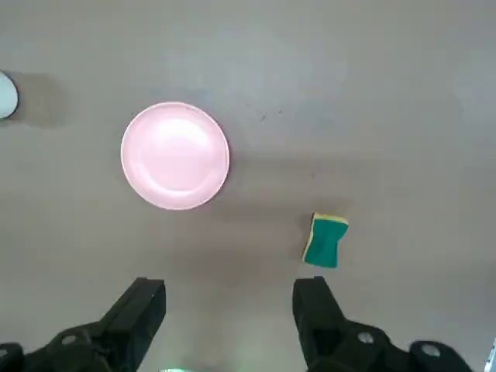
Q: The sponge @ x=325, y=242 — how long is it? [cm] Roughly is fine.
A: 10 cm
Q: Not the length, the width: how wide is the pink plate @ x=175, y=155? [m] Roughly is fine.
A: 0.20 m
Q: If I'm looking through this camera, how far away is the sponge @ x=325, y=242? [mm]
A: 591 mm
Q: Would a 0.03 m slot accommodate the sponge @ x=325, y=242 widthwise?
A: no
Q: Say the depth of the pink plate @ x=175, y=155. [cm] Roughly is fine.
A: 57 cm
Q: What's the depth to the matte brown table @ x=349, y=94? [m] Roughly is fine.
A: 0.55 m
